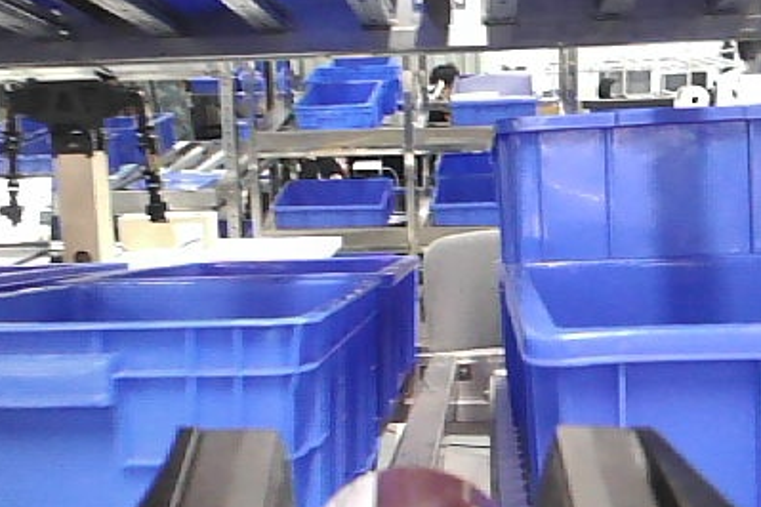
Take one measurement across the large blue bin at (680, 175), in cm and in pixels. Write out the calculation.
Real size ≈ 13.5 cm
Opposite edges: (678, 109), (683, 255)
Size in pixels = √((683 - 678)² + (255 - 109)²) = 146 px
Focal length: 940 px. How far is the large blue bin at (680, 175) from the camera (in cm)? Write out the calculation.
Depth = focal length × real size / size in pixels = 940 × 13.5 / 146 = 86.9 cm
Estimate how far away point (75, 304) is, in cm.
93.2
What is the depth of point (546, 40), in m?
1.25
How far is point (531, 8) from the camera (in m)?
1.24
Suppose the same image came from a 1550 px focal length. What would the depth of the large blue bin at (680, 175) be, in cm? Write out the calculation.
Depth = focal length × real size / size in pixels = 1550 × 13.5 / 146 = 143.3 cm
